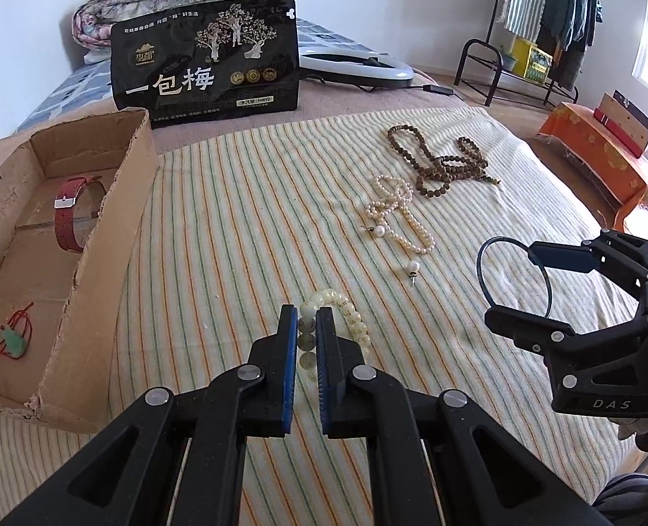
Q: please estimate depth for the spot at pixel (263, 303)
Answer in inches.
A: Approximately 7.0 inches.
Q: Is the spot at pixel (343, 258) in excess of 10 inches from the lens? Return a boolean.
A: False
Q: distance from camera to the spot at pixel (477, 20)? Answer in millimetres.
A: Its depth is about 1391 millimetres.
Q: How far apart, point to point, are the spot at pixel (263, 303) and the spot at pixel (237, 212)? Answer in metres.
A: It's about 0.083 metres.
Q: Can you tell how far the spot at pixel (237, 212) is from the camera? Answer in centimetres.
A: Approximately 22.0 centimetres.
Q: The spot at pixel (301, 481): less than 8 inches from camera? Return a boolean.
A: True
